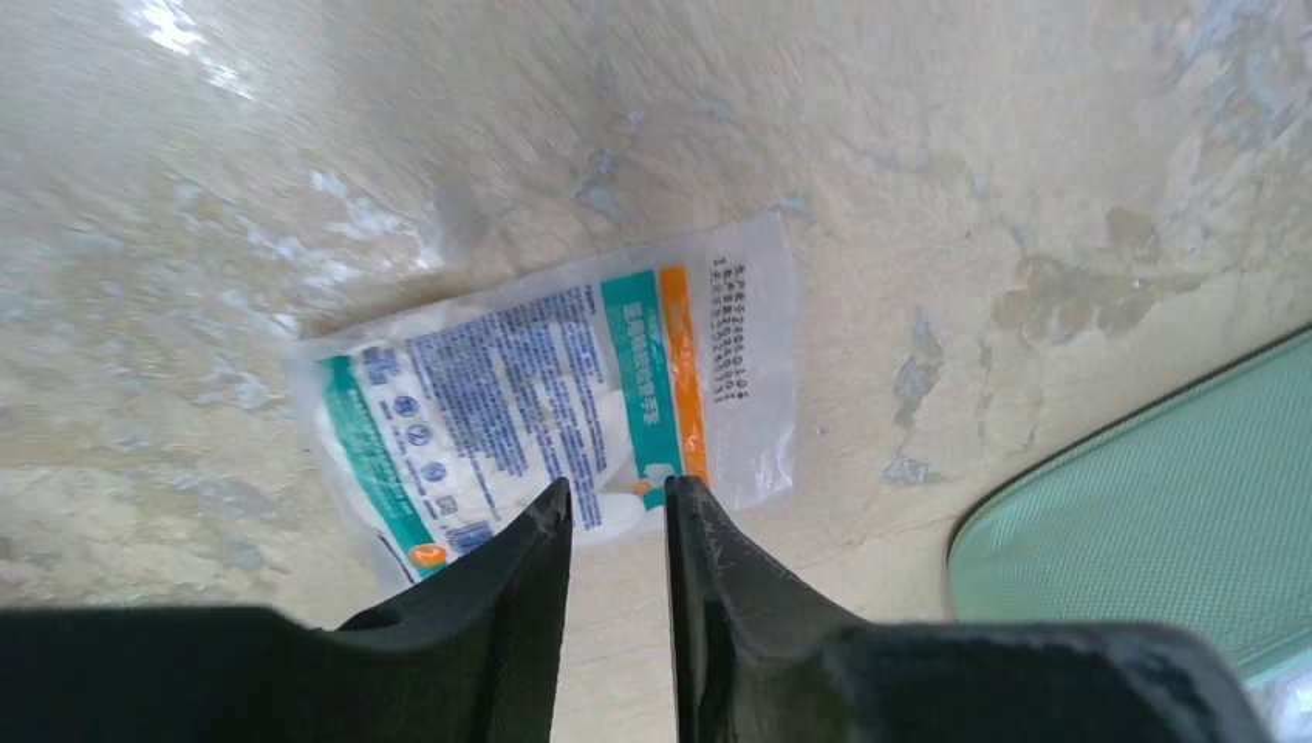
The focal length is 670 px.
[request] What is the length of the small packet at its widest or tallest, whichever is longer? Use a full sentence.
[reply] Based on the photo, the length of the small packet is estimated at 12.9 cm.
[request] Camera-to-small packet range? Use a full sentence.
[reply] The camera is separated from the small packet by 17.7 cm.
